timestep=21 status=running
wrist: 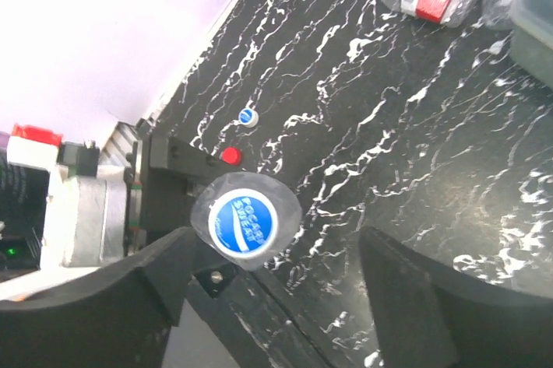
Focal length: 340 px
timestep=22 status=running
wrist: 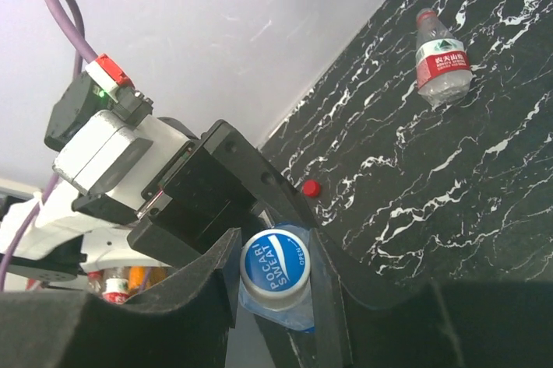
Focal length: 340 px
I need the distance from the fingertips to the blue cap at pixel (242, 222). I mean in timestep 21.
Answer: 1.9 cm
